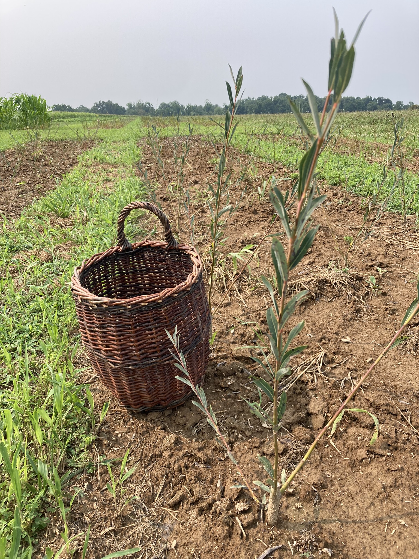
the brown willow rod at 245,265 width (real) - 1 centimeter
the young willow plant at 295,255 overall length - 70 centimeters
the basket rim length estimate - 30 centimeters
